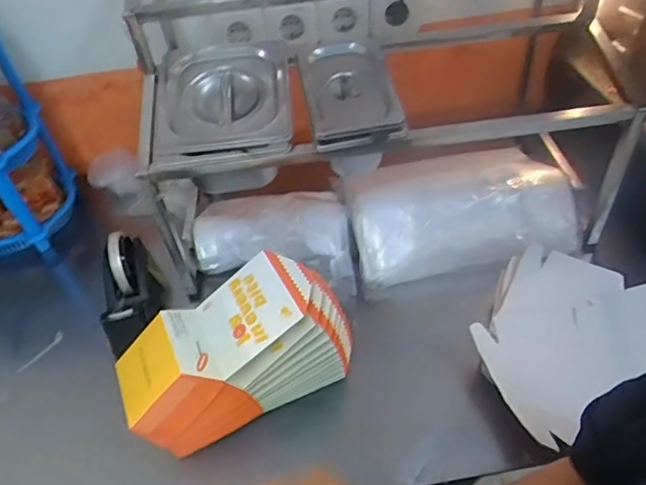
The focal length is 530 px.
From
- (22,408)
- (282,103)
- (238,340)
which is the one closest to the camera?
(238,340)

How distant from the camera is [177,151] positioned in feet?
2.028

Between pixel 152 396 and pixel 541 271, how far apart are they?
1.606 feet

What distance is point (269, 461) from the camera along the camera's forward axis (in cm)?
59.9

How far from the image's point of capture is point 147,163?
609 mm

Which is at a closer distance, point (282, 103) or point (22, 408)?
point (282, 103)

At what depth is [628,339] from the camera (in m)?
0.634

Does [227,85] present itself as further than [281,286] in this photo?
Yes

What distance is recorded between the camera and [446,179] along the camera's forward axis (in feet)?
2.451

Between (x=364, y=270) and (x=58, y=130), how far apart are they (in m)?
0.584

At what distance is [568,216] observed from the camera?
0.715 metres

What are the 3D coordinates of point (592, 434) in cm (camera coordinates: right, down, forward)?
(20.9, 14.9, 40.9)

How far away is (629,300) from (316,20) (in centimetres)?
57.3

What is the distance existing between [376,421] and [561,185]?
0.415m

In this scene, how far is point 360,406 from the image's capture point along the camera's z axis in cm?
65.0

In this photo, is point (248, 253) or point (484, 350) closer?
point (484, 350)

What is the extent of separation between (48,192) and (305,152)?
551 mm

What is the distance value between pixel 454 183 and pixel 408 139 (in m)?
0.171

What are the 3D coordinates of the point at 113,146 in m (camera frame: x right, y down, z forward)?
(-0.378, -0.173, 0.951)

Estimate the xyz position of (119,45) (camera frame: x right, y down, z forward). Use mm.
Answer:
(-326, -316, 845)

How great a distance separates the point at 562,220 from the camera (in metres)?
0.719

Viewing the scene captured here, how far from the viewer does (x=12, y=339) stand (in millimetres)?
788

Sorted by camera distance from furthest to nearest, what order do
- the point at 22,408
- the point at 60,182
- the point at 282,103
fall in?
1. the point at 60,182
2. the point at 22,408
3. the point at 282,103
